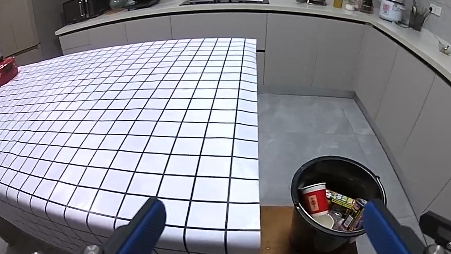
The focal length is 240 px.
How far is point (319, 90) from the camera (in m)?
2.11
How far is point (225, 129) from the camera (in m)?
0.38
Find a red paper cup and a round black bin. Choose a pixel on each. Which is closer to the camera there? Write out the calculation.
Red paper cup: pixel (314, 195), depth ~ 57.2 cm
Round black bin: pixel (344, 176), depth ~ 63.3 cm
Depths: 57.2 < 63.3
Closer: red paper cup
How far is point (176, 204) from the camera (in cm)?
26.3
